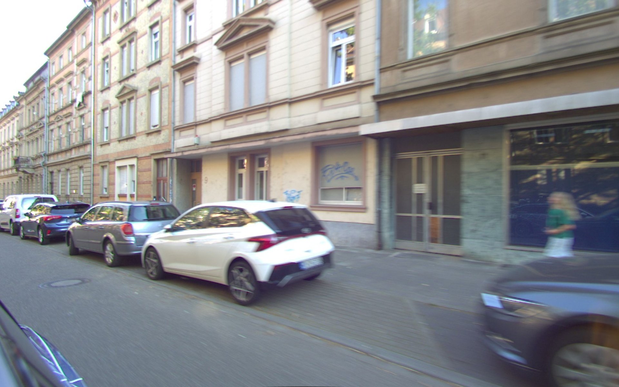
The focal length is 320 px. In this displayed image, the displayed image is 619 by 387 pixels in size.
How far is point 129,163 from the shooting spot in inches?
744

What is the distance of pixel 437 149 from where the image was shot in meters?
8.21

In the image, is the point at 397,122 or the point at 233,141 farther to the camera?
the point at 233,141

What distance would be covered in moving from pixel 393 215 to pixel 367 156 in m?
1.77

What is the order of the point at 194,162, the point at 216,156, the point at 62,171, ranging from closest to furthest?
the point at 216,156, the point at 194,162, the point at 62,171

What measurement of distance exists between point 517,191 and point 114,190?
21220 mm

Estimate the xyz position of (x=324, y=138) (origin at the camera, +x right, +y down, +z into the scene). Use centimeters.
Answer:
(60, -163, 997)

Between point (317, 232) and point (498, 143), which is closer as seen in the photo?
point (317, 232)

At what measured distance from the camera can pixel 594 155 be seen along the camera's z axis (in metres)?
9.83

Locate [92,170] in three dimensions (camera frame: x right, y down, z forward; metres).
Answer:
(-15.02, -1.47, 22.71)

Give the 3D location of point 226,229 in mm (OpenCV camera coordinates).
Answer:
(-1189, 547, 4868)

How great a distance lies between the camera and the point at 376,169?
892 centimetres

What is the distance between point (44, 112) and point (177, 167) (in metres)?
25.1

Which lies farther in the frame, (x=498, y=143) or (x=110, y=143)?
(x=110, y=143)

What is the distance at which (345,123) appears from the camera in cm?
964

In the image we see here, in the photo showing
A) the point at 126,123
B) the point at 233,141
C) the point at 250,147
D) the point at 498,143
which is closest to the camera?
the point at 498,143

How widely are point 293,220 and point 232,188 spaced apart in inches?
353

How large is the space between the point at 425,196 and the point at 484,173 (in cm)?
156

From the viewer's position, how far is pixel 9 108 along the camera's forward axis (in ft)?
146

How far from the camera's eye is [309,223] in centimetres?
503

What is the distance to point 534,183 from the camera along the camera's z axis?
718 cm

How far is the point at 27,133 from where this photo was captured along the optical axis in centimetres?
3577

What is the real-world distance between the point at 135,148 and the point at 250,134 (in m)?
10.1
